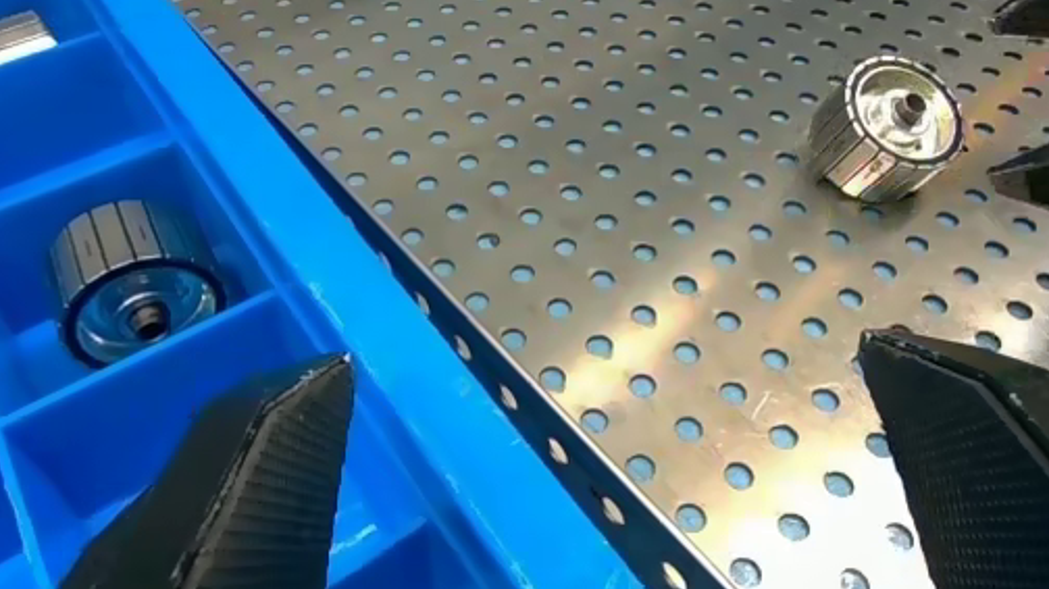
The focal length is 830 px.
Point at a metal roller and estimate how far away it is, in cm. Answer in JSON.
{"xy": [887, 127], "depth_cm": 24.2}
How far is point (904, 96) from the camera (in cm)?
24.4
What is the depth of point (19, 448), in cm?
13.7
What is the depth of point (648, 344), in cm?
21.2
